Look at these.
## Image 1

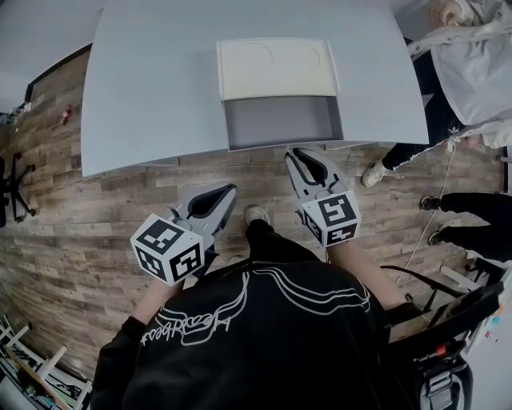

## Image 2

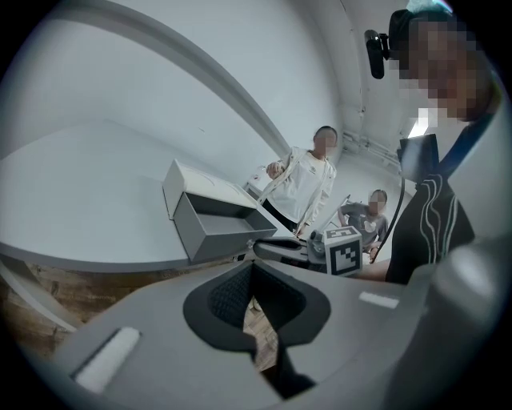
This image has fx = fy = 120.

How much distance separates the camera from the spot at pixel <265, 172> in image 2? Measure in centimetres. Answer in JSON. {"value_cm": 159.5}
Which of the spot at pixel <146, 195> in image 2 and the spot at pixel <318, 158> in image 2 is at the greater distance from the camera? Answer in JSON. {"value": "spot at pixel <318, 158> in image 2"}
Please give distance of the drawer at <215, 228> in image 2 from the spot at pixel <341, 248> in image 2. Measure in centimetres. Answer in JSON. {"value_cm": 25.3}
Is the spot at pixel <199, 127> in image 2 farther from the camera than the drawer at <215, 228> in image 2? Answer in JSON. {"value": true}
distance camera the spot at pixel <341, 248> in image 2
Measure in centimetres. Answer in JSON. {"value_cm": 15.2}
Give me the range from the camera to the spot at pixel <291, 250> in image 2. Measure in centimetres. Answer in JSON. {"value_cm": 20.5}
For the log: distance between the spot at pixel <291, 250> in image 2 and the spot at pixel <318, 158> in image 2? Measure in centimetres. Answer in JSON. {"value_cm": 88.0}
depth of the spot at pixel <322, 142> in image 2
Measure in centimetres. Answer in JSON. {"value_cm": 77.4}
